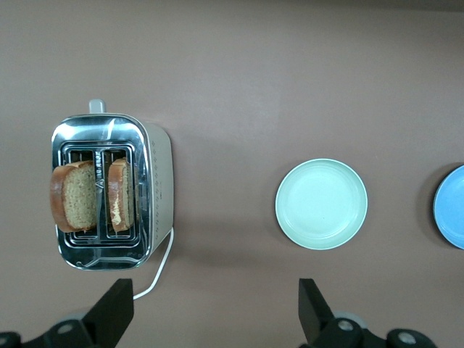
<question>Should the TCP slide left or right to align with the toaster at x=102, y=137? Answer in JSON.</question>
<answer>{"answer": "left"}</answer>
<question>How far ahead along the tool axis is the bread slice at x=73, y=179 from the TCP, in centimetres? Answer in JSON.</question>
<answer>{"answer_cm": 25.1}</answer>
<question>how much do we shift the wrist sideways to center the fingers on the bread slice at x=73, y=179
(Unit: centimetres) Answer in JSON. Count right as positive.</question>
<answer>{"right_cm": -22.7}</answer>
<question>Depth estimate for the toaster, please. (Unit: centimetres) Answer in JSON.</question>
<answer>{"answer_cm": 42.7}</answer>
